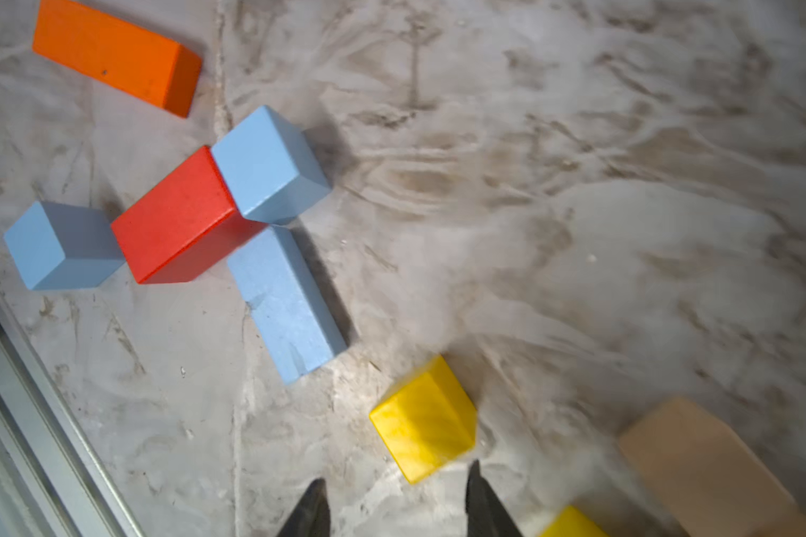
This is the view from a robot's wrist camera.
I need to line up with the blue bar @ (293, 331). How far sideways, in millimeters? Maybe 47 millimeters left.
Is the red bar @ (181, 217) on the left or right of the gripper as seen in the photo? Left, no doubt.
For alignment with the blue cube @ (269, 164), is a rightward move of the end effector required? No
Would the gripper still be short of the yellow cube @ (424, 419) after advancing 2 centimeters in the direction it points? Yes
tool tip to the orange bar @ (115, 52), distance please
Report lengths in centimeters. Around 22.2 centimeters to the orange bar @ (115, 52).
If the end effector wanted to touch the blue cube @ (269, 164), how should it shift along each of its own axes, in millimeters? Move 51 millimeters left, 68 millimeters up and 80 millimeters forward.
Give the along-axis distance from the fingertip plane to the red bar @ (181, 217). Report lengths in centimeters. Around 8.3 centimeters to go.
